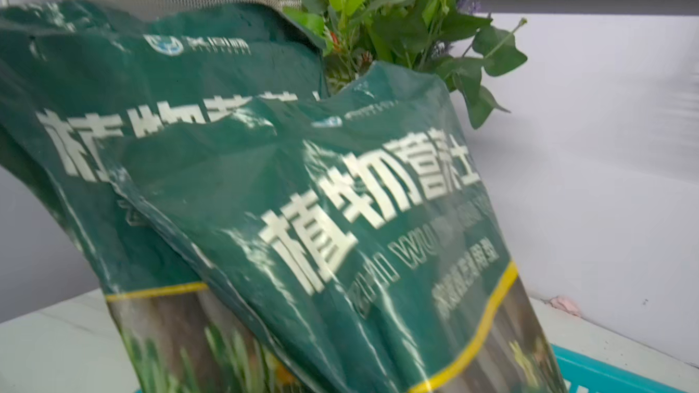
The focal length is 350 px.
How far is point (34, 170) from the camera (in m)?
0.128
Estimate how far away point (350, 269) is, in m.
0.119
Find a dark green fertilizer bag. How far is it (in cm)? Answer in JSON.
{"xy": [323, 208], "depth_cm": 12.7}
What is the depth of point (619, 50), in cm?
40.4
